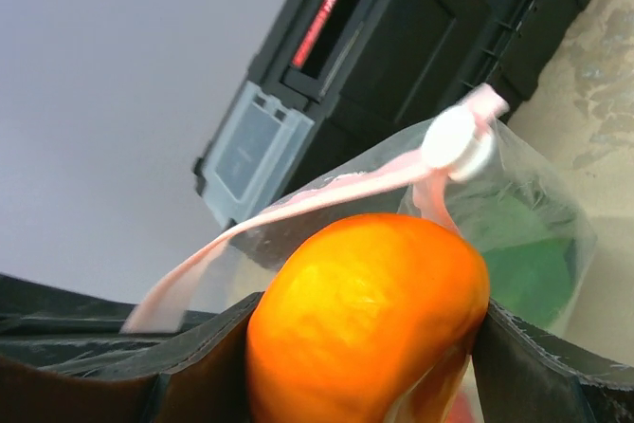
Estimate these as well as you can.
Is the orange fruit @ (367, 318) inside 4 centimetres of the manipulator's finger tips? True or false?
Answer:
false
